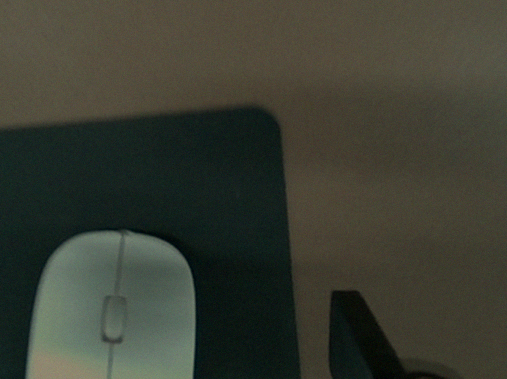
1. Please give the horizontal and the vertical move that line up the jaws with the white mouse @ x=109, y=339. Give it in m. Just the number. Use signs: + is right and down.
[-0.018, 0.018]
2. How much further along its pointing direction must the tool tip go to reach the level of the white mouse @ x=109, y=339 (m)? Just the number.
0.026
